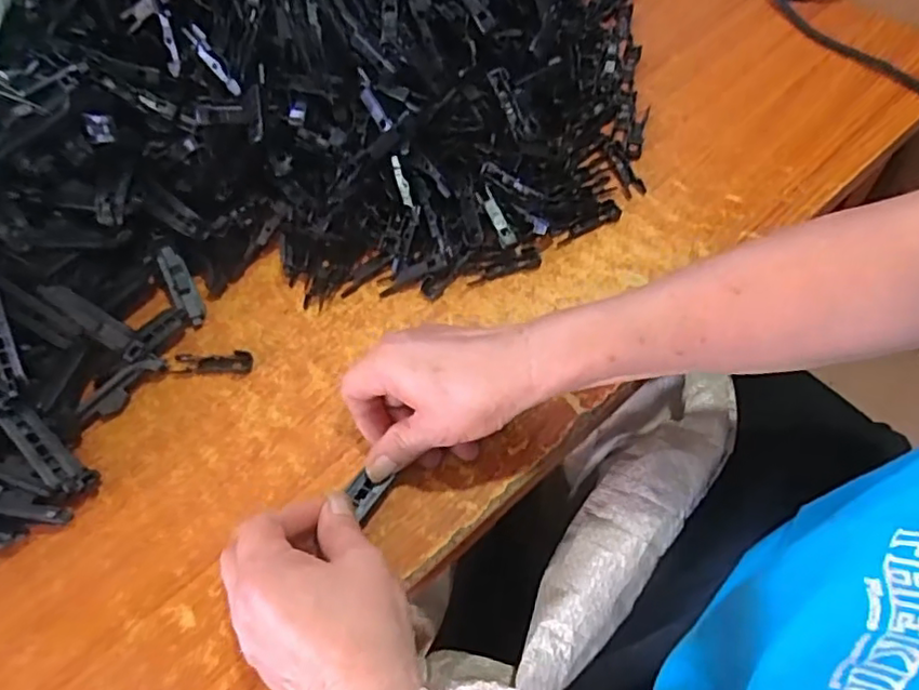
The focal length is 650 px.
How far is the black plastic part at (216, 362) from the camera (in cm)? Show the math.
Edge pixels: (170, 366), (253, 366)
Physical size ~ 5.7 cm
Size in the image = 253 - 170 = 83 px
Distance = focal length * physical size / size in the image = 650 * 5.7 / 83 = 44.6 cm
